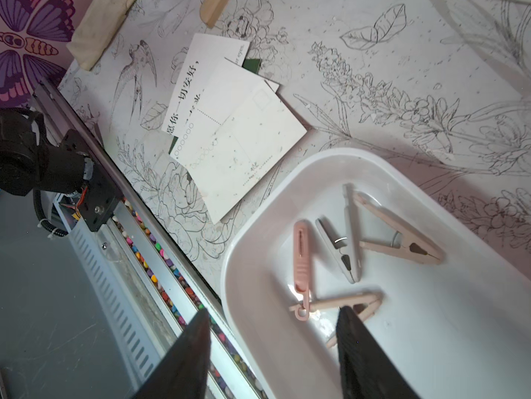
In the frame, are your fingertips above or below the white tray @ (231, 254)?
below
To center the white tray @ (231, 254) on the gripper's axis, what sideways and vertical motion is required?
left: 3.5cm; down: 5.5cm
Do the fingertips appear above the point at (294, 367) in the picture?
yes
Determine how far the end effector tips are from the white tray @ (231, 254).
11.6cm
